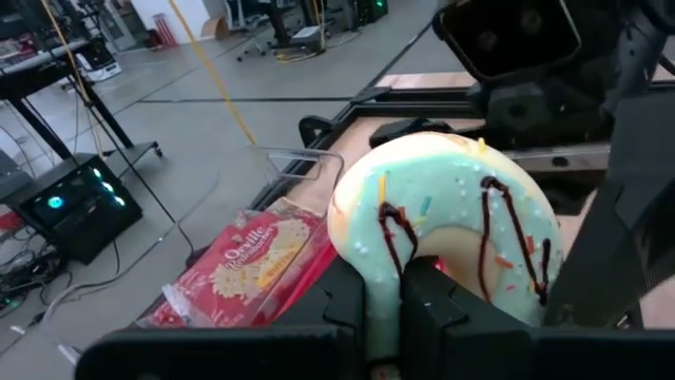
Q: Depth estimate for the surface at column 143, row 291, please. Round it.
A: 169 cm
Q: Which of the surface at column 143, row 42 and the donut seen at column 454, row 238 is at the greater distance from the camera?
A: The surface at column 143, row 42
